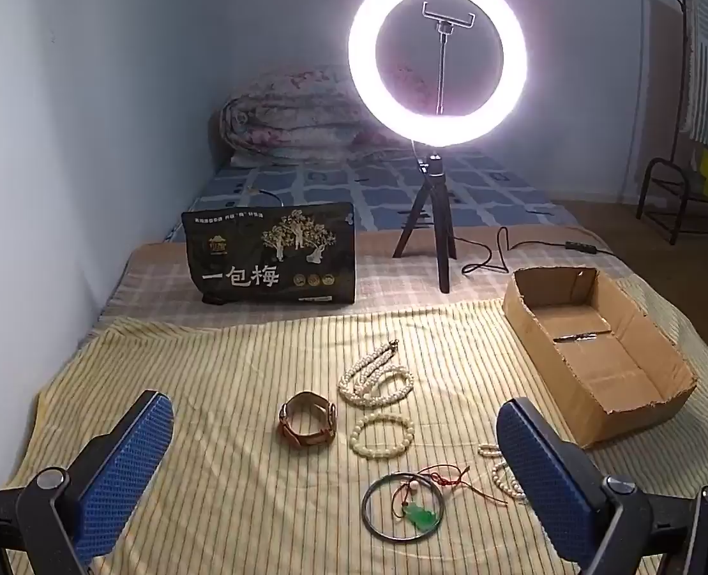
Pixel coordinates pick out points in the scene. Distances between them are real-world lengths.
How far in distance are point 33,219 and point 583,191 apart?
239.6 cm

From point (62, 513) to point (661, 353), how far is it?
55.4cm

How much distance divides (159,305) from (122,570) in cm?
40.4

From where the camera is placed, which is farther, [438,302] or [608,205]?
[608,205]

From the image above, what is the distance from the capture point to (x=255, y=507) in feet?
0.969

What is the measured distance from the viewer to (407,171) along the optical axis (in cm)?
118.3

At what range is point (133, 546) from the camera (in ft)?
0.797

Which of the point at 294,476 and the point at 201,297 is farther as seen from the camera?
the point at 201,297

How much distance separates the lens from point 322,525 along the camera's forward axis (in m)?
0.286

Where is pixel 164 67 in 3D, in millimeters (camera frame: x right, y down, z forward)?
(-447, -531, 759)

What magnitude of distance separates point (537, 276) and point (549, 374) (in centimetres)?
16.7

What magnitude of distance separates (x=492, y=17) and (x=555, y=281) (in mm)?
382

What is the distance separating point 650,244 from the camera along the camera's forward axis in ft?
5.002

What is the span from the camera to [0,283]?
305 millimetres

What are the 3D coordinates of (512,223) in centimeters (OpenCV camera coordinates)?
(36.6, -14.7, 84.7)

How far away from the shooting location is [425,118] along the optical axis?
0.502m

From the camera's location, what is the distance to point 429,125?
50.7 cm

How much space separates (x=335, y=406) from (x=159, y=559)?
22.3cm

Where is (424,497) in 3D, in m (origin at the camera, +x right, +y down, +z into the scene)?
(0.064, 0.184, 0.308)

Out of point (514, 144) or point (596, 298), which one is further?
point (514, 144)

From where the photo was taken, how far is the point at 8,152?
0.304m

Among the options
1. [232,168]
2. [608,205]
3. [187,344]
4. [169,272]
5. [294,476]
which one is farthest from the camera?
[608,205]

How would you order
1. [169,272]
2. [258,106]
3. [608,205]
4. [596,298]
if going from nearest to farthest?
[596,298] → [169,272] → [258,106] → [608,205]
